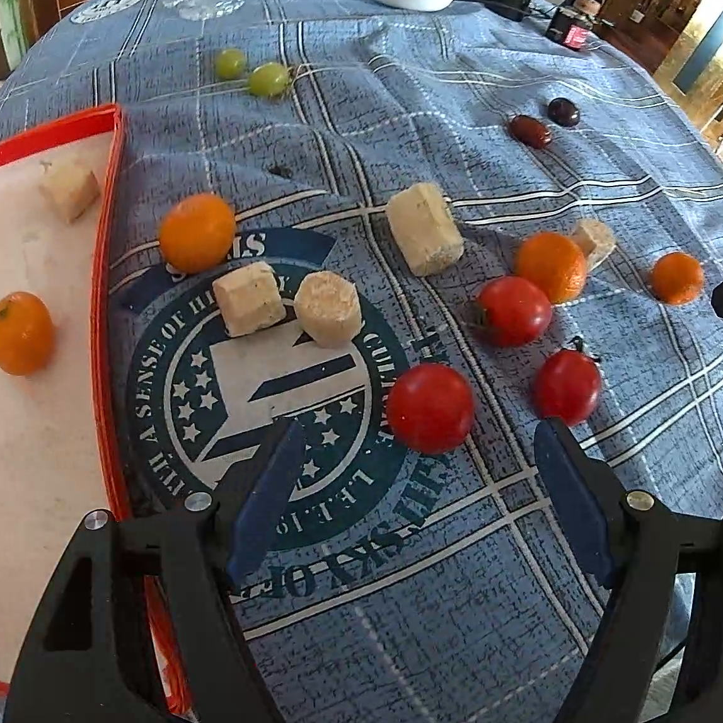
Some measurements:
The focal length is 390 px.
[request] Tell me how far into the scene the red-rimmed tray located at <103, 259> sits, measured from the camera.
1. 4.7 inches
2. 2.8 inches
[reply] 1.
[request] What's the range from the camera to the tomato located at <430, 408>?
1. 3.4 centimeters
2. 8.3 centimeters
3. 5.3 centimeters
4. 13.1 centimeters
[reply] 4.
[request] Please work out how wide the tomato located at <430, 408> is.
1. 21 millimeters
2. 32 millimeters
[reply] 2.
